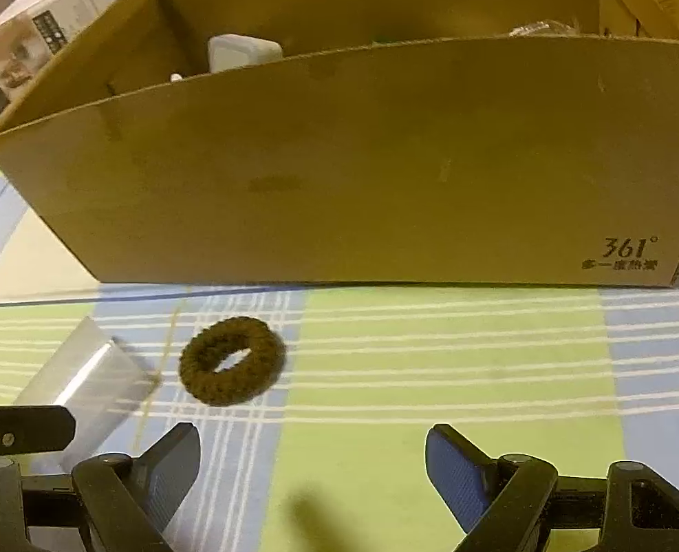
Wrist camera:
Point to any box.
=> (383, 164)
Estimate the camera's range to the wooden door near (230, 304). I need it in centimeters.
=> no wooden door in view
Which is closest to the camera between the point at (27, 367) and the point at (402, 152)?
=> the point at (402, 152)
